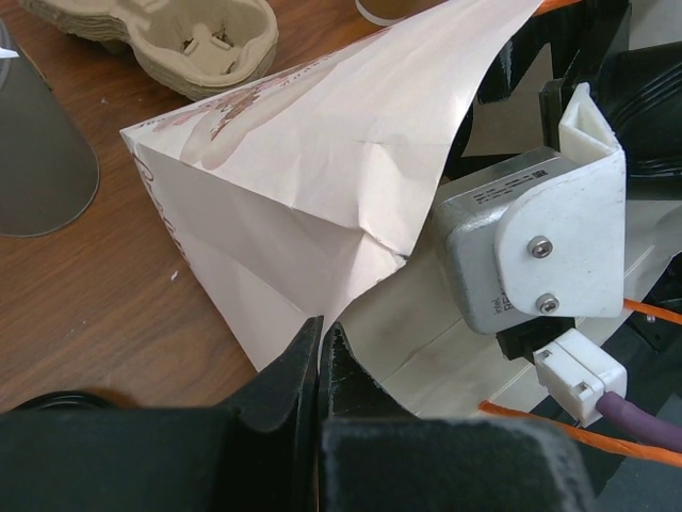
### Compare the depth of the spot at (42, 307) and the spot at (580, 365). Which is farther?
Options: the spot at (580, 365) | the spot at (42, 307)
the spot at (42, 307)

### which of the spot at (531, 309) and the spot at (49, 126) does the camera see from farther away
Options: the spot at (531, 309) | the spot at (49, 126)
the spot at (49, 126)

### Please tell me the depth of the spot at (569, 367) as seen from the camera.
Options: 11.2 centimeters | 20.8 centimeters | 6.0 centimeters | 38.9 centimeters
11.2 centimeters

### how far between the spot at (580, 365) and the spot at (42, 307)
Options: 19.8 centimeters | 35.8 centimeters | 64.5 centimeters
35.8 centimeters

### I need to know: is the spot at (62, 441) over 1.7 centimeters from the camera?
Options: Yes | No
Yes

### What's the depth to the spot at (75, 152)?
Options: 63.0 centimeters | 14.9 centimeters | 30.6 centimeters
30.6 centimeters

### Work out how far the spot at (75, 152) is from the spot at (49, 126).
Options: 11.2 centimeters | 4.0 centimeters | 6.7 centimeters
4.0 centimeters

